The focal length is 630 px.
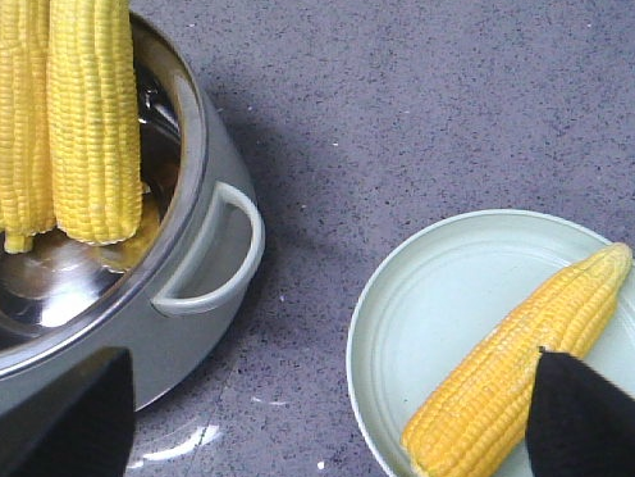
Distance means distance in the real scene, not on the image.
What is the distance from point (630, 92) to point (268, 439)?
0.36 metres

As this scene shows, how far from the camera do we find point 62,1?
13.31 inches

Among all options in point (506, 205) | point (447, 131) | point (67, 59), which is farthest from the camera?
point (447, 131)

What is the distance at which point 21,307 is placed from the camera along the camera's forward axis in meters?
0.42

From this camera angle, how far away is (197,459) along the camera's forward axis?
1.292 ft

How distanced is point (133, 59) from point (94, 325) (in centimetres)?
16.5

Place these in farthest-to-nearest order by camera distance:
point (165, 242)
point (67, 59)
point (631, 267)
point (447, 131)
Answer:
point (447, 131) > point (631, 267) > point (67, 59) > point (165, 242)

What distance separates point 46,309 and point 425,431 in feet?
0.82

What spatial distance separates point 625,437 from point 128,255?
0.37 metres

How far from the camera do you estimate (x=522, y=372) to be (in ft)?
1.11

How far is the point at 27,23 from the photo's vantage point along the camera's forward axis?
1.171 ft

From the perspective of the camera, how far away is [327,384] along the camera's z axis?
1.321 feet

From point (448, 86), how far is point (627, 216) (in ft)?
0.54

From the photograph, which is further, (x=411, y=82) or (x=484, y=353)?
(x=411, y=82)

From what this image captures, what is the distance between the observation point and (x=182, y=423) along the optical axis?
0.40 metres

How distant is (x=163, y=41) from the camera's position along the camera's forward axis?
1.191 feet

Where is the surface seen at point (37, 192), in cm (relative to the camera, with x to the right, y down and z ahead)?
(-16.4, -2.7, 38.3)

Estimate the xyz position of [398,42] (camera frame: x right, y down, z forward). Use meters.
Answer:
(0.066, -0.159, 0.518)

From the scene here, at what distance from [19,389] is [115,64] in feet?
0.57

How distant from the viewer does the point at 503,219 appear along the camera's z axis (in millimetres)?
408

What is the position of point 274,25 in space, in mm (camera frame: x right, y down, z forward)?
(-36, -180, 539)

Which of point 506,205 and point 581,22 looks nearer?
point 506,205
